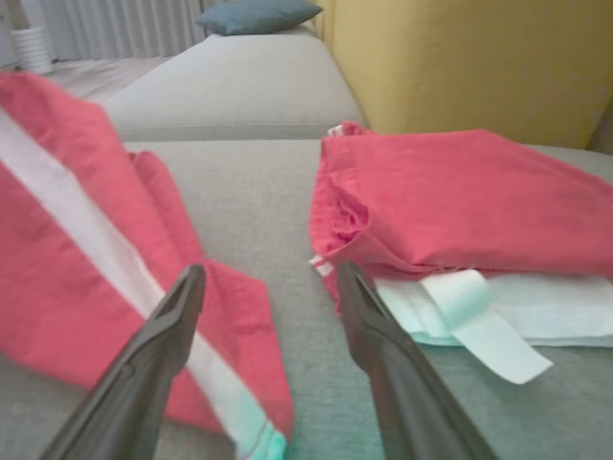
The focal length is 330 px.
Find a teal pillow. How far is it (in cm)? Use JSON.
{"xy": [263, 13], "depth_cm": 142.9}
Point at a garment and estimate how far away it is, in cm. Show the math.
Pixel: (24, 225)
Opposite edges: (39, 371), (129, 152)
Apparent size = √((129 - 39)² + (371 - 152)²) = 237 px
Actual size ≈ 12.3 cm
Depth = focal length × actual size / apparent size = 330 × 12.3 / 237 = 17.1 cm
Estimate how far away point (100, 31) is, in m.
3.286
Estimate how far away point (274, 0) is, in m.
1.522
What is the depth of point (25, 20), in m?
2.804
